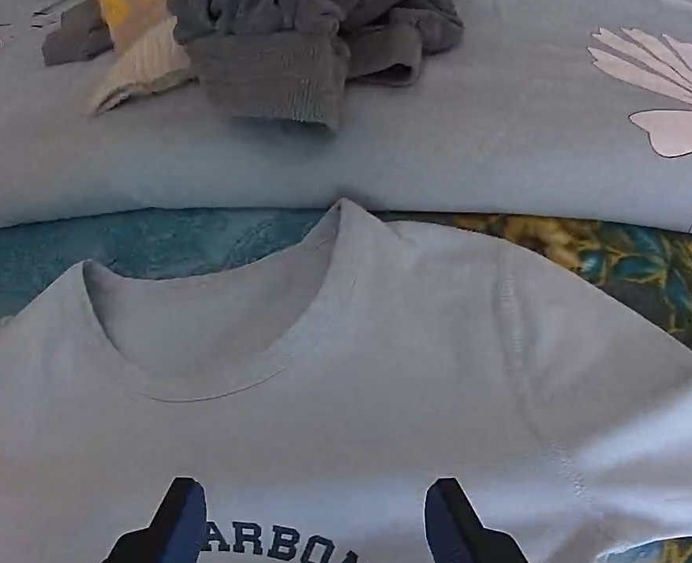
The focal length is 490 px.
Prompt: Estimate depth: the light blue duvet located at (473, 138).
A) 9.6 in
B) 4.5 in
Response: A

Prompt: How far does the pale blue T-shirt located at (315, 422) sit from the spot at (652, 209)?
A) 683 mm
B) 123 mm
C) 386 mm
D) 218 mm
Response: D

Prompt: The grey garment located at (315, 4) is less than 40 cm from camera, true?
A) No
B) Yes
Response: B

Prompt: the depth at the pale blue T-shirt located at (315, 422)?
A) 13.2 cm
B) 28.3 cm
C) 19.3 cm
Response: C

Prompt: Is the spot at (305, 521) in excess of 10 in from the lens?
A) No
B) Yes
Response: A

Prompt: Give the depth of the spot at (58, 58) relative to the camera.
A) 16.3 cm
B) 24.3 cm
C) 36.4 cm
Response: C

